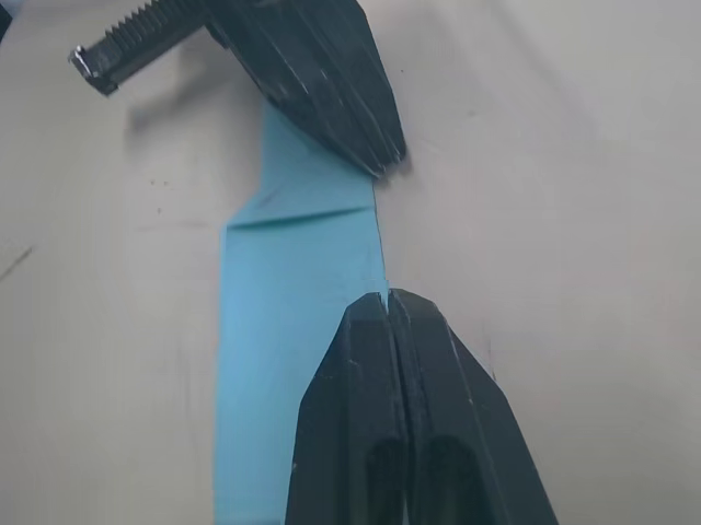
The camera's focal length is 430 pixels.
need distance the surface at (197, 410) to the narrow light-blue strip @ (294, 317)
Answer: 3 centimeters.
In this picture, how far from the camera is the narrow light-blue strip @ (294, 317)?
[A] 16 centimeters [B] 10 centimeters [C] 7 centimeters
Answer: B
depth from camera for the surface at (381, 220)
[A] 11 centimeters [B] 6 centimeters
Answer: A
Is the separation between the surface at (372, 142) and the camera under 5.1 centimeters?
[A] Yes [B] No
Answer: B
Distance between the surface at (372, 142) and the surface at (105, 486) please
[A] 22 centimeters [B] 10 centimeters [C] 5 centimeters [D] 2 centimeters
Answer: B
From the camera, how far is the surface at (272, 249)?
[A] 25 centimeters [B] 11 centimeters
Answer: B
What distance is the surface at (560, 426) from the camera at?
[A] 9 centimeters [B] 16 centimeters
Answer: A
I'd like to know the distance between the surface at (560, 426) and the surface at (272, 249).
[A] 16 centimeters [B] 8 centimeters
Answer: B
